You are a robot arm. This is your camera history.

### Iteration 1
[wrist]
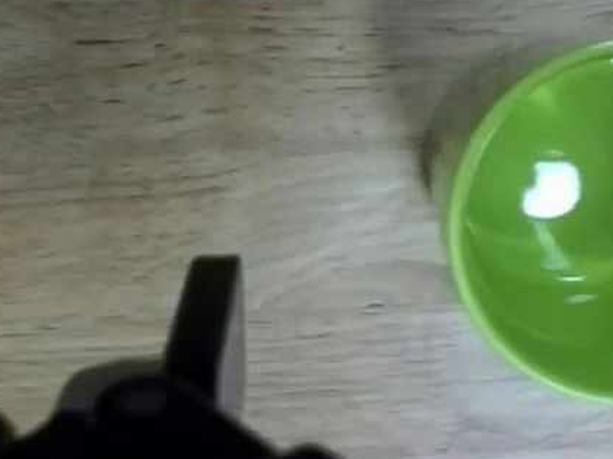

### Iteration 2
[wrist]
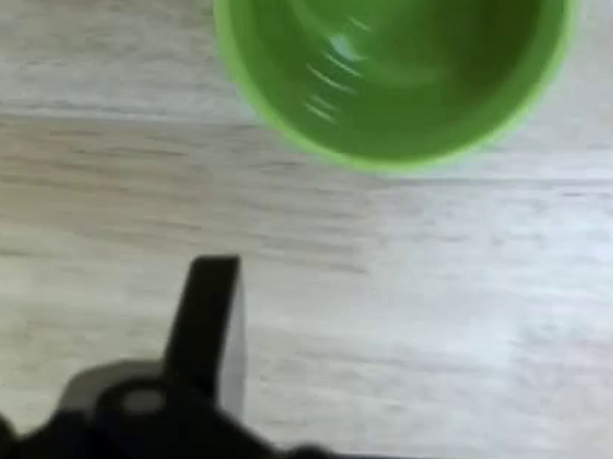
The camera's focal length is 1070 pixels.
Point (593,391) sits 0.37 m from the camera.
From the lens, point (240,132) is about 0.36 m away.
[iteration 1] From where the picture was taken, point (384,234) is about 0.34 m away.
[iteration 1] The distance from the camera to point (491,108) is 0.24 m.
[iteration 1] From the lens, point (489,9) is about 0.32 m away.
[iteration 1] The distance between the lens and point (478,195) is 0.32 m.
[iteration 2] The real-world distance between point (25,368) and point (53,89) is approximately 0.10 m.
